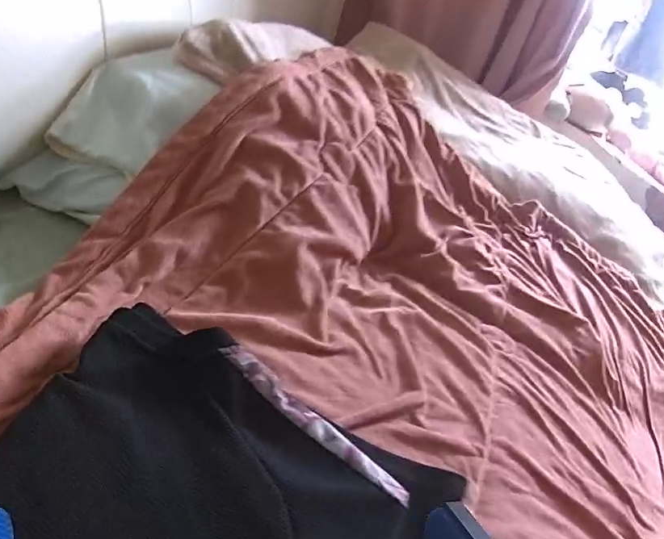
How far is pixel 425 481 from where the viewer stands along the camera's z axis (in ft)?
1.058

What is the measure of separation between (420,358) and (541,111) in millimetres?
1246

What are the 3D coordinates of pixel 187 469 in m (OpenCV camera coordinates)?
(-0.077, 0.109, 0.249)

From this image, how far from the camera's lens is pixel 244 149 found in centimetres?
50.4

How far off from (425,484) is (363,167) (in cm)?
38.7

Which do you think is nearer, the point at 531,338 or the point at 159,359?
the point at 159,359

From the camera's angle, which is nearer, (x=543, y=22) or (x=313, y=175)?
(x=313, y=175)

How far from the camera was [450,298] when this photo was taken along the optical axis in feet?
2.024

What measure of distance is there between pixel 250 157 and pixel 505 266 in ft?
1.377

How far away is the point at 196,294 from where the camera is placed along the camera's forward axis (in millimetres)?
427

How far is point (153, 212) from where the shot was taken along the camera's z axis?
1.482ft

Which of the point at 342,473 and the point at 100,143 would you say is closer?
the point at 342,473

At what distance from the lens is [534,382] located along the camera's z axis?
1.807 feet

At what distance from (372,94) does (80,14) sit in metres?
0.463

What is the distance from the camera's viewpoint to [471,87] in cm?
122.9

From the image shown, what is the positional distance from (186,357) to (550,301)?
21.88 inches

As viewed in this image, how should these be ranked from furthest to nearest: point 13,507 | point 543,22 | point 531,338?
1. point 543,22
2. point 531,338
3. point 13,507

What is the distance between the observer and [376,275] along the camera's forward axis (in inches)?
23.47

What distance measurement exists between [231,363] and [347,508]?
0.123 m

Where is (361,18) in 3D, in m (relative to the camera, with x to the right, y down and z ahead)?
(0.136, -0.816, 1.479)

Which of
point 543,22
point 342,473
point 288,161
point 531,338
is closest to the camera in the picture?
point 342,473

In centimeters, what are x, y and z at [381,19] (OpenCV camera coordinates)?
(19.8, -80.2, 146.2)

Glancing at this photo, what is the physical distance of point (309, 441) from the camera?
0.984ft
